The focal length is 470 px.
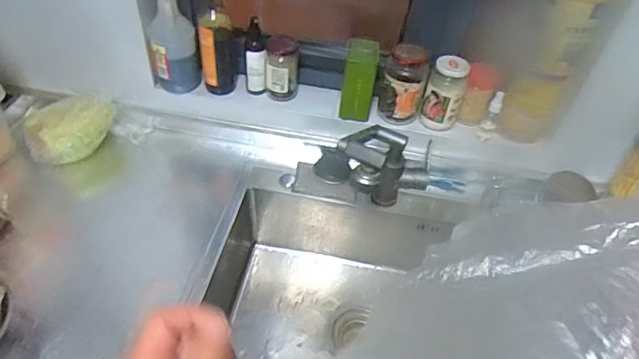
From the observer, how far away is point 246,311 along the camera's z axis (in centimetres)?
95.4

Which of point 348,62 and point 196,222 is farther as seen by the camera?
point 196,222

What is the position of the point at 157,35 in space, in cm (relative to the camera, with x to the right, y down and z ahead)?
(-29.9, -26.6, 88.6)

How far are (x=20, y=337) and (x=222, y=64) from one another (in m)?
0.573

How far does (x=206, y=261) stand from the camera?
81.5cm

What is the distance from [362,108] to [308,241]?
30.8 cm

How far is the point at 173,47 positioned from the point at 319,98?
30.5cm

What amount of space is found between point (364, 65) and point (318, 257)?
44.6cm

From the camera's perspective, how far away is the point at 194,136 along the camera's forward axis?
1.032m

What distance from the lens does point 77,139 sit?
0.887 metres

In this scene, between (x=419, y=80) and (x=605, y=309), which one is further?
(x=419, y=80)

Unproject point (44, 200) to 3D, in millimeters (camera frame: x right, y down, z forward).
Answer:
(-584, 45, 1024)

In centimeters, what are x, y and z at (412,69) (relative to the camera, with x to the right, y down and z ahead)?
(17.8, -21.0, 89.5)

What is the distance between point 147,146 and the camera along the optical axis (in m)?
1.020

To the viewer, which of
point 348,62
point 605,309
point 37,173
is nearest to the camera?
point 605,309

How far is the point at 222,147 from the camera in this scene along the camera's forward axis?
3.395ft

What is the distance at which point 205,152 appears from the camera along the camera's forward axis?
3.453 ft

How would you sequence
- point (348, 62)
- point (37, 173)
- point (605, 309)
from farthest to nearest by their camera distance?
point (37, 173) > point (348, 62) > point (605, 309)

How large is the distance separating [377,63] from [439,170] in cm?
28.7

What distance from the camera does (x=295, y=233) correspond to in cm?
103.1

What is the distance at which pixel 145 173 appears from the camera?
104.0 centimetres

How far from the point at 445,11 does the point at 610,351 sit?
0.774 m

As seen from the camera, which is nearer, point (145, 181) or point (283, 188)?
point (283, 188)
